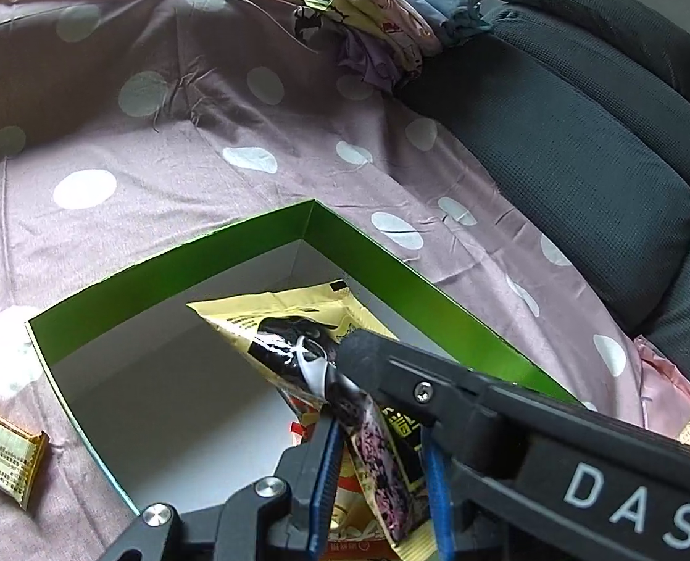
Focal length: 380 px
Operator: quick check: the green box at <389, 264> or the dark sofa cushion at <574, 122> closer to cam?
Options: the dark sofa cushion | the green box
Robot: the green box
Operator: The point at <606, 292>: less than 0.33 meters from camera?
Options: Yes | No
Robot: No
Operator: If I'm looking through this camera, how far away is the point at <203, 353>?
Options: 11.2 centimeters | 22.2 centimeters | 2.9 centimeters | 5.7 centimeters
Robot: 22.2 centimeters
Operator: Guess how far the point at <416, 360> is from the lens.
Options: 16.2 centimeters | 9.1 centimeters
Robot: 9.1 centimeters
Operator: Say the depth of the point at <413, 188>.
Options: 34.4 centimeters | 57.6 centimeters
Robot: 57.6 centimeters
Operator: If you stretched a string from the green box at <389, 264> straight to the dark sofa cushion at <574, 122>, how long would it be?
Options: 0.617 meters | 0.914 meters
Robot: 0.617 meters
